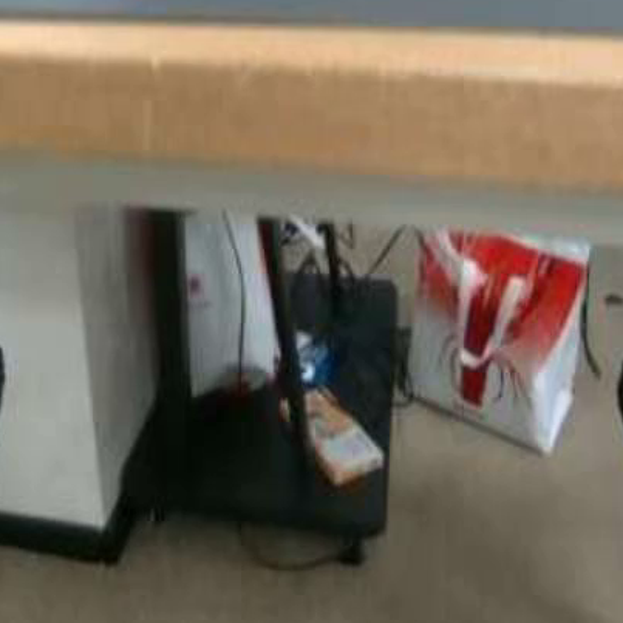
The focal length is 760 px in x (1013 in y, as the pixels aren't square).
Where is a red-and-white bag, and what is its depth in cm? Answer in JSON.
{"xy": [497, 333], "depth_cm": 130.8}
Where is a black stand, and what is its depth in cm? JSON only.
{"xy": [218, 453], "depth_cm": 123.6}
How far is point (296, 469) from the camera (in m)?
1.20
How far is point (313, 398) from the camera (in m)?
1.30
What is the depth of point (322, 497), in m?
1.16
